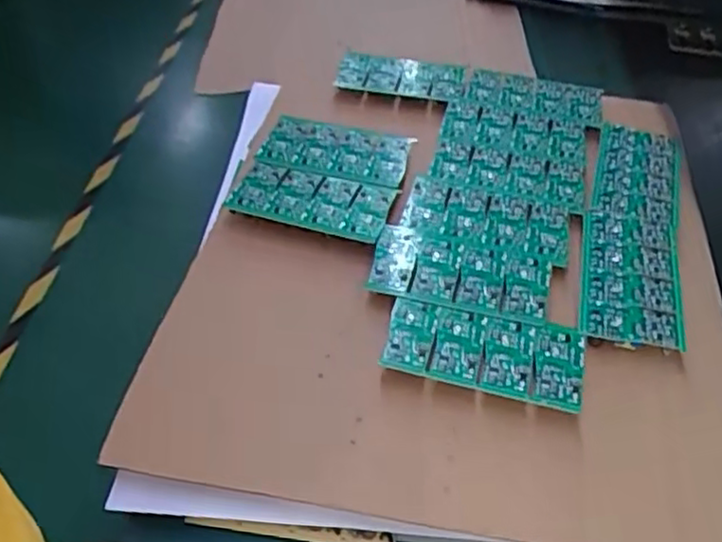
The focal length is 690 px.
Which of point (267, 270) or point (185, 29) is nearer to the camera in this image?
point (267, 270)

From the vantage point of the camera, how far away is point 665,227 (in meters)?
0.581

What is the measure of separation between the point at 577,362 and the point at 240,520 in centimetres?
25.0

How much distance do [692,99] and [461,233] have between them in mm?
507

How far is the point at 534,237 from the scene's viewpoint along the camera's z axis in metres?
0.572

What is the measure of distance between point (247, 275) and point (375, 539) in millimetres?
258

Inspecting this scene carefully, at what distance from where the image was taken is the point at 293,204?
1.956 ft

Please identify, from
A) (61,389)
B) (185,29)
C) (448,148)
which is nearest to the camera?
(448,148)

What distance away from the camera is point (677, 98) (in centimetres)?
88.7

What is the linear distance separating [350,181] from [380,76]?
0.660 feet

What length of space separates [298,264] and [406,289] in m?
0.107

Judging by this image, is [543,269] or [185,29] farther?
[185,29]

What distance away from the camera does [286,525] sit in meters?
0.443

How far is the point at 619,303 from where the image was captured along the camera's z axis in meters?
0.518

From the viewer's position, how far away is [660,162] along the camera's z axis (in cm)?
65.7

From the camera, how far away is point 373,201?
60.2 cm

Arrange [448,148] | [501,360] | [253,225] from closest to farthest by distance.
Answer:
[501,360] < [253,225] < [448,148]

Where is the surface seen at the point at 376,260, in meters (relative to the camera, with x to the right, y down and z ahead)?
(0.013, -0.009, 0.549)

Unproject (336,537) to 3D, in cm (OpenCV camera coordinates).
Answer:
(-1.6, 17.3, 44.5)

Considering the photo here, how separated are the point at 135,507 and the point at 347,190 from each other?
31.3 cm

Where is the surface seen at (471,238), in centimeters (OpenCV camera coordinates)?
(9.2, -2.7, 57.2)

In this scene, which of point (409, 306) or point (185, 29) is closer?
point (409, 306)

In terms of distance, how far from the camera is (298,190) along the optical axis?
0.614m
